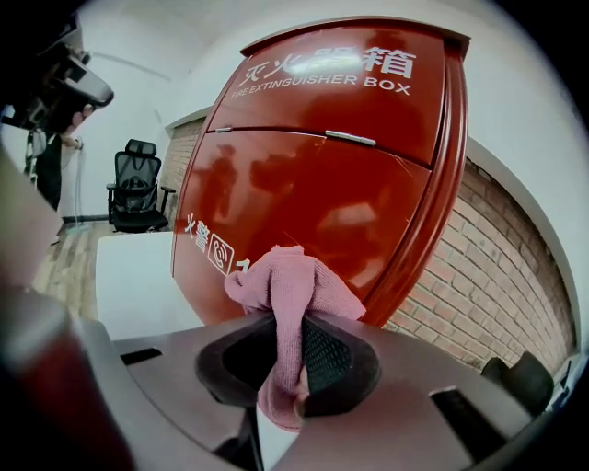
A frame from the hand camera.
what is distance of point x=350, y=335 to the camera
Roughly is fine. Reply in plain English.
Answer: The depth is 6 centimetres.
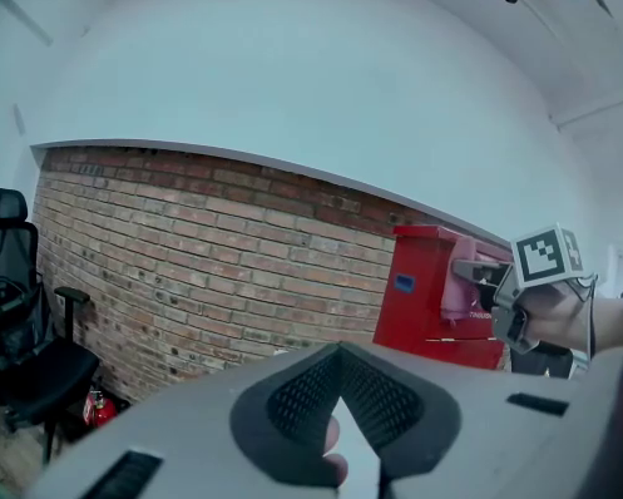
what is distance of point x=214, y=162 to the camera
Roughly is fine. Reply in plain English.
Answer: The depth is 69 centimetres.
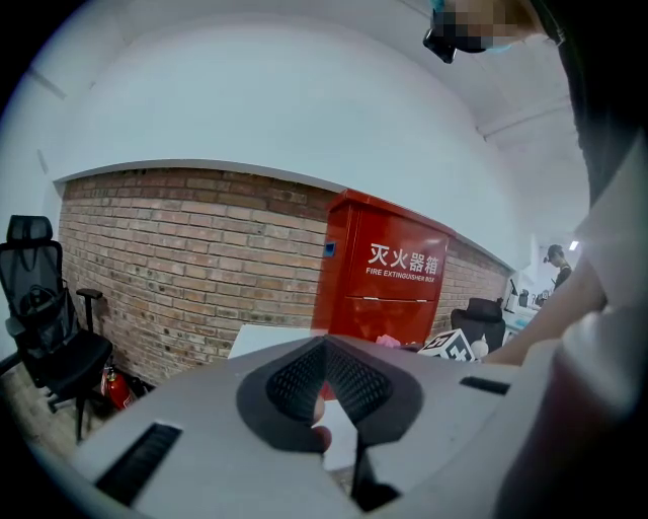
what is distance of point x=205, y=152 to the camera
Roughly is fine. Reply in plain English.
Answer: The depth is 43 centimetres.
